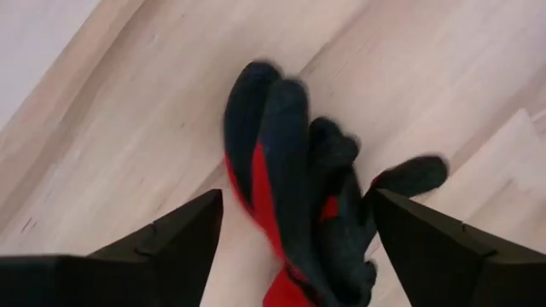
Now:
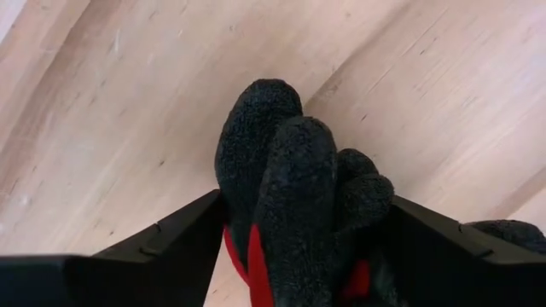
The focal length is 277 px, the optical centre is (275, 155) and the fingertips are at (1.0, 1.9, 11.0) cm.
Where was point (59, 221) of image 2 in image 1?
[100, 172]
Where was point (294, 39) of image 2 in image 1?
[279, 39]
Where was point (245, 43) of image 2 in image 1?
[244, 39]
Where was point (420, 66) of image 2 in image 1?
[369, 61]
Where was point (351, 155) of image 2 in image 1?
[323, 122]
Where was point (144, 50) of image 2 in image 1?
[174, 43]
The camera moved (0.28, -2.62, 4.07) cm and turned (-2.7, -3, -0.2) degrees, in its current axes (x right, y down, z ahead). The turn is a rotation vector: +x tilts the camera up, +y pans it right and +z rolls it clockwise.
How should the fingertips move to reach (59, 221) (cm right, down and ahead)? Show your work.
Same point in image 1: (100, 172)
Lens distortion: small
Corrected for the turn = (100, 172) rotated by (2.7, 3, 0.2) degrees = (120, 158)
Parallax in y = 158 - 221 = -63 px
Pixels from centre = 158 - 155 = 3 px
Depth = (focal length * move down - pixels from centre * move ahead) / parallax = (277 * (-2.62) - 3 * 4.07) / (-63) = (-725.74 - 12.21) / (-63) = -737.95 / (-63) = 11.7 cm
Right of the camera ~ -9.3 cm
Down from the camera ~ 2.8 cm
From the fingertips = (right, down, depth) - fingertips = (-9.3, 2.8, 11.7) - (1.0, 1.9, 11.0) = (-10.3, 0.9, 0.7) cm
Between the fingers? no
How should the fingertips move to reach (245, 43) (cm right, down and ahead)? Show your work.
Same point in image 1: (244, 39)
Lens distortion: small
Corrected for the turn = (244, 39) rotated by (2.7, 3, 0.2) degrees = (259, 24)
Parallax in y = 24 - 43 = -19 px
Pixels from centre = 24 - 155 = -131 px
Depth = (focal length * move down - pixels from centre * move ahead) / parallax = (277 * (-2.62) - (-131) * 4.07) / (-19) = (-725.74 - (-533.17)) / (-19) = -192.57 / (-19) = 10.1 cm
Right of the camera = (x - centre x) * depth / focal length = (245 - 275) * 10.1 / 277 = -1.1 cm
Down from the camera = (y - centre y) * depth / focal length = (43 - 155) * 10.1 / 277 = -4.1 cm
From the fingertips = (right, down, depth) - fingertips = (-1.1, -4.1, 10.1) - (1.0, 1.9, 11.0) = (-2.1, -6.0, -0.9) cm
Between the fingers? no
